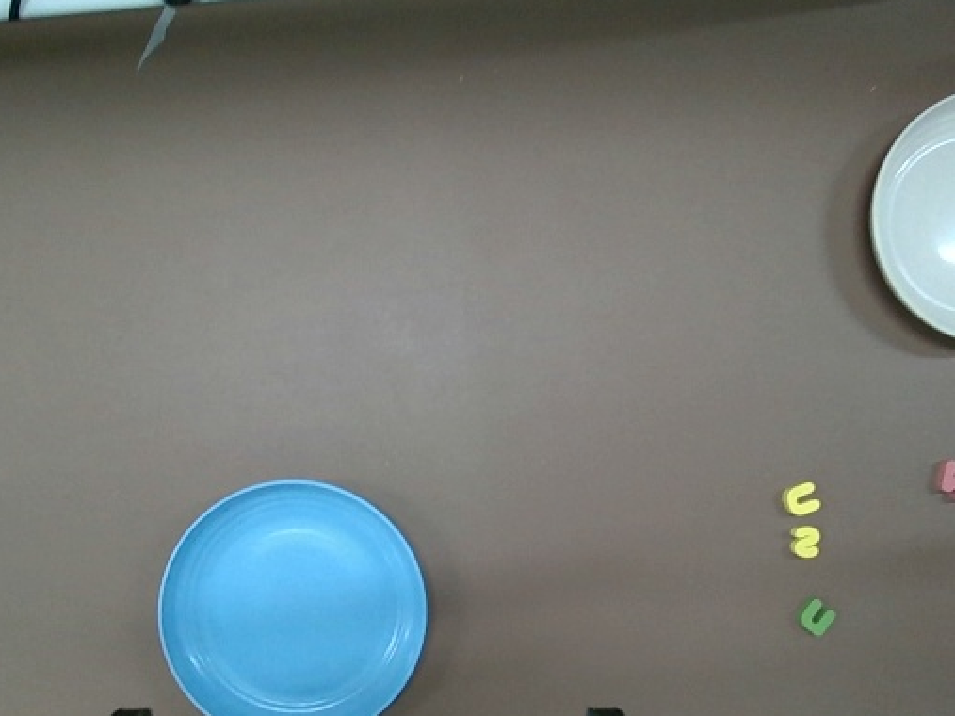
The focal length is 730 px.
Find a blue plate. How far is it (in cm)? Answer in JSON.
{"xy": [292, 607], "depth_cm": 55.7}
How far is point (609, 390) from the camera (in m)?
0.568
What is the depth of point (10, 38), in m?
0.550
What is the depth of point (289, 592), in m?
0.558
